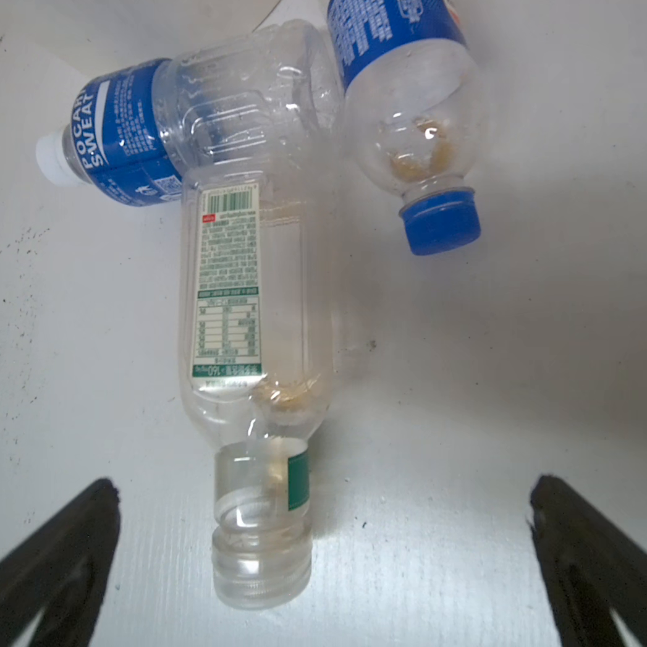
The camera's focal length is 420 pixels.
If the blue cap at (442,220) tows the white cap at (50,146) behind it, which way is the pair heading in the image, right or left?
right
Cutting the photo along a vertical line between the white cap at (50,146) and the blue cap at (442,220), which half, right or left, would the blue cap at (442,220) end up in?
right
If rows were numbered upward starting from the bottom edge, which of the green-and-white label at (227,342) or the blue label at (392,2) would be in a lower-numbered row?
the green-and-white label
